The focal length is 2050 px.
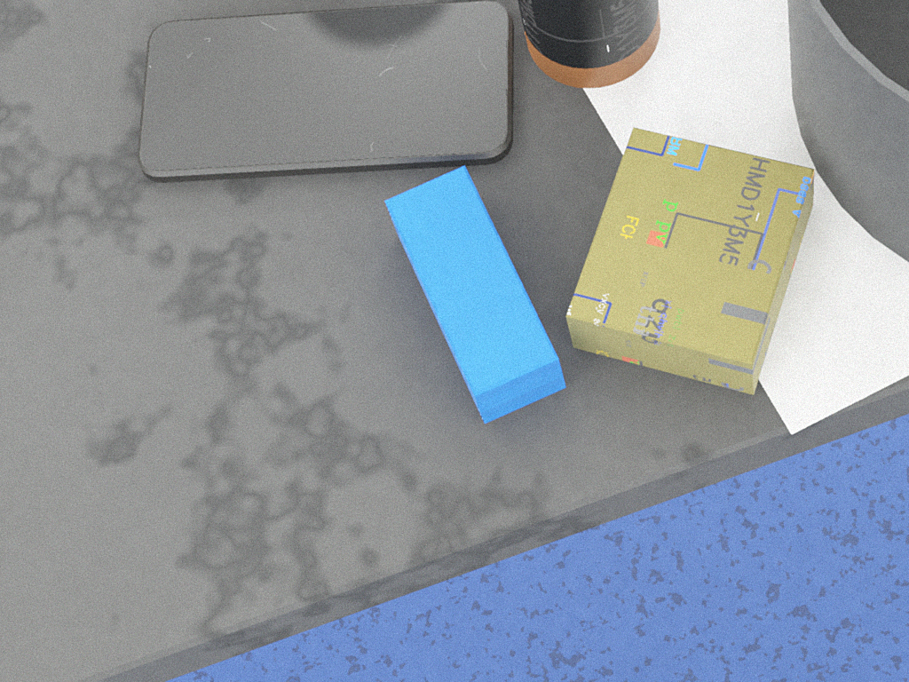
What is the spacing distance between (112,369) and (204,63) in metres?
0.132

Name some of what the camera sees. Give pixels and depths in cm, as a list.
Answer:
- phone [328,91]: 80.7 cm
- block [476,295]: 74.0 cm

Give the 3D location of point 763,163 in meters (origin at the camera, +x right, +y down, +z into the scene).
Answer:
(0.112, -0.064, 0.742)

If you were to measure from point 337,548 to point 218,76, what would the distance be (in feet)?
0.667

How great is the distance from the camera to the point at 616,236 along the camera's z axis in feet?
2.426

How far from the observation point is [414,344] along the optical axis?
0.767 m

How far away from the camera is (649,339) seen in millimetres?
724

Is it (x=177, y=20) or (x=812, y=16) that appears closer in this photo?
(x=812, y=16)

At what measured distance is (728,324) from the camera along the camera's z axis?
71.9 centimetres

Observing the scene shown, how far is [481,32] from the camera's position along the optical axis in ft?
2.651

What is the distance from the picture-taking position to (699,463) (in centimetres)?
73.4

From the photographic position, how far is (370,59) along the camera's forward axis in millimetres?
811

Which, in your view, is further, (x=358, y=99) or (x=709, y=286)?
(x=358, y=99)

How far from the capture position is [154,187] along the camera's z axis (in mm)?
811

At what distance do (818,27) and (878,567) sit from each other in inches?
36.65

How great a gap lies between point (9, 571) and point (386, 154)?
0.695 ft

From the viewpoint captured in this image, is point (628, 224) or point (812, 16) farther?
point (628, 224)

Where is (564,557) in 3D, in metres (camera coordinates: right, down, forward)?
(0.084, 0.167, 1.580)
